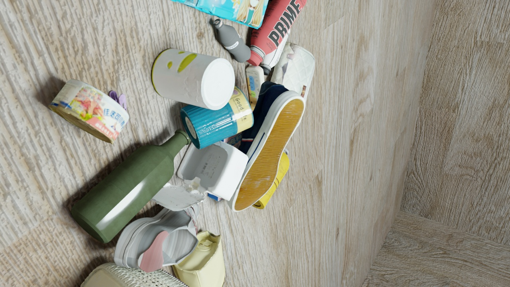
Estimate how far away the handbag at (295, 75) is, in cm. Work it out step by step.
Edge pixels: (307, 50), (287, 89)
Physical size across the view ≈ 10.6 cm
Size in the image = √((307 − 287)² + (89 − 50)²) = 44 px
Focal length ≈ 370 px
Distance = focal length × physical size / size in the image = 370 × 10.6 / 44 = 89.1 cm
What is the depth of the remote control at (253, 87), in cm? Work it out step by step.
Edge pixels: (248, 66), (254, 109)
Physical size across the view ≈ 9.7 cm
Size in the image = √((254 − 248)² + (109 − 66)²) = 43 px
Distance = focal length × physical size / size in the image = 370 × 9.7 / 43 = 83.5 cm
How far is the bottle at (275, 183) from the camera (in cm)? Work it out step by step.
Edge pixels: (288, 151), (255, 207)
Physical size across the view ≈ 16.2 cm
Size in the image = √((288 − 255)² + (207 − 151)²) = 65 px
Distance = focal length × physical size / size in the image = 370 × 16.2 / 65 = 92.2 cm
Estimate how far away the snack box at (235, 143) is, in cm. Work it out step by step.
Edge pixels: (236, 134), (214, 200)
Physical size across the view ≈ 15.0 cm
Size in the image = √((236 − 214)² + (200 − 134)²) = 70 px
Distance = focal length × physical size / size in the image = 370 × 15.0 / 70 = 79.3 cm
